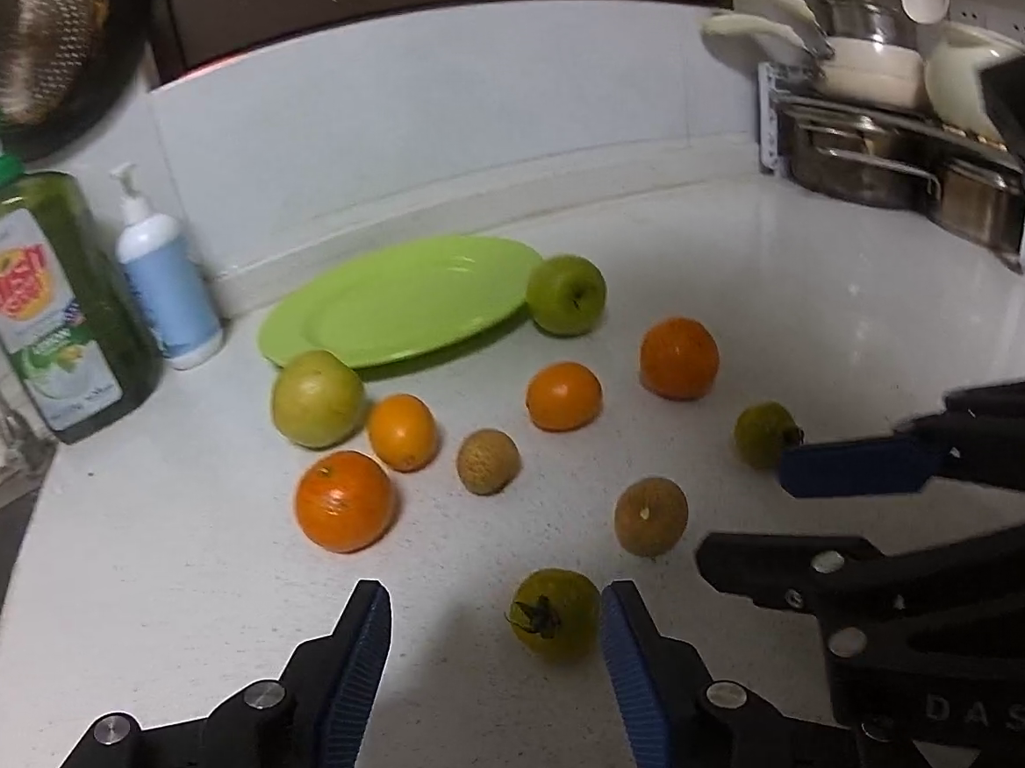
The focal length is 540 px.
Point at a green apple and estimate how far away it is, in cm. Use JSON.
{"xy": [566, 294], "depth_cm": 30.3}
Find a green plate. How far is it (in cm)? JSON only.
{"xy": [414, 297], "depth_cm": 40.7}
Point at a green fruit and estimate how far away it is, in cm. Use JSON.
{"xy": [765, 428], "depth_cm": 20.5}
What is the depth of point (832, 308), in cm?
31.6
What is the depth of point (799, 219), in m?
0.464
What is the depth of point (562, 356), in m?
0.313
